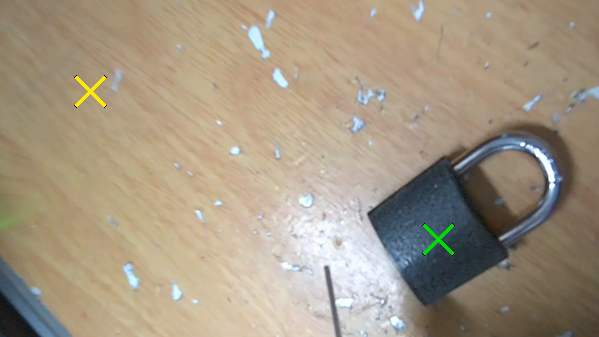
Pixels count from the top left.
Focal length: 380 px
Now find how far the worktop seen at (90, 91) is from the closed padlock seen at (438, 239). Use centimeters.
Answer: 15.8 cm
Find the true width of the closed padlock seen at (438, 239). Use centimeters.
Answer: 3.1 cm
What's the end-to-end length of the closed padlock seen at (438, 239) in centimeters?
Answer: 5.0 cm
